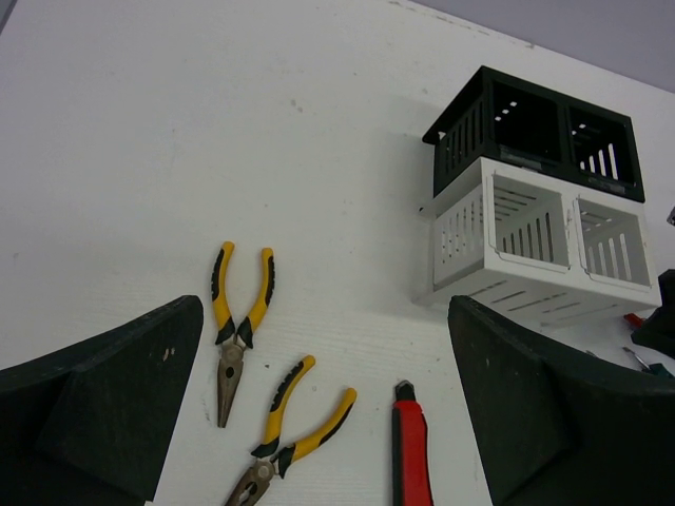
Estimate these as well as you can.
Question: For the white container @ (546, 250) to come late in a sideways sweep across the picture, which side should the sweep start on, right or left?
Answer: left

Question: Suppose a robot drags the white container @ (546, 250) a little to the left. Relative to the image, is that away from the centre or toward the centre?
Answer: toward the centre

